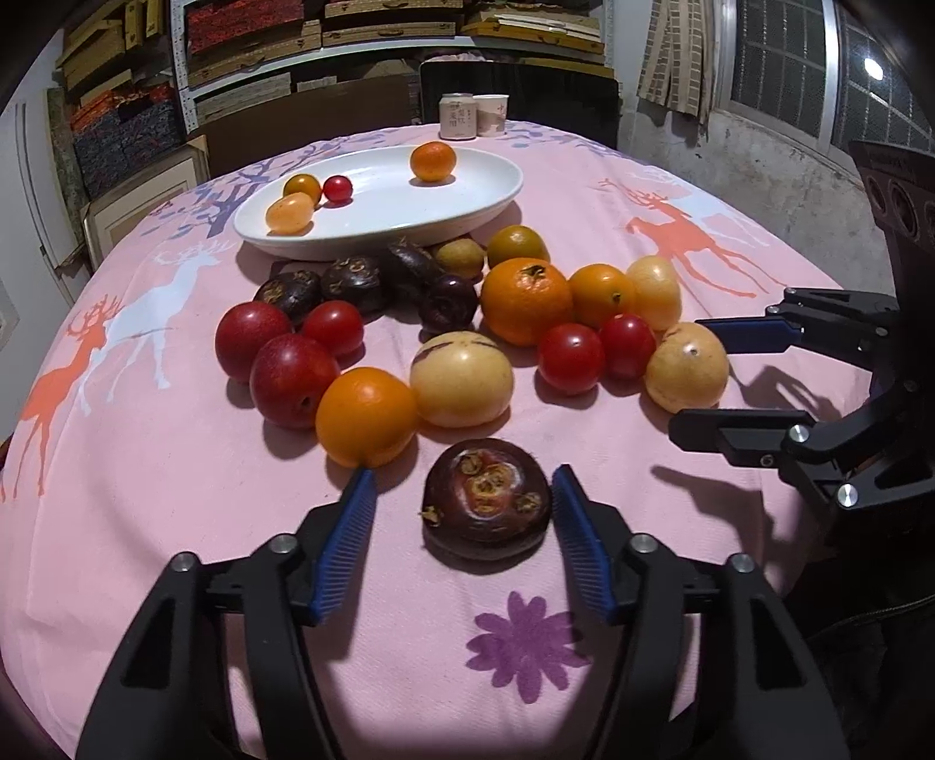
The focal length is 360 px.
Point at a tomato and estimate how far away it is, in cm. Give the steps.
Position in the image: (570, 349)
Edge pixels: (571, 323), (571, 394)
Size in pixels = 394 - 323 = 71 px
True size: about 3.0 cm
Distance = focal length * true size / size in pixels = 360 * 3.0 / 71 = 15.2 cm
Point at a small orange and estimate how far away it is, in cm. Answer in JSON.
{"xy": [368, 418], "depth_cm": 11.2}
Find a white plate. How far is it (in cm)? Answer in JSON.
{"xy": [391, 204], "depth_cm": 29.3}
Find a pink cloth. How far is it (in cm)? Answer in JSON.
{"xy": [167, 463], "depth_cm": 12.5}
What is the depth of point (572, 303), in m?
0.17
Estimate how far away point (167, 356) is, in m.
0.17
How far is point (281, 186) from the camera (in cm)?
30.3
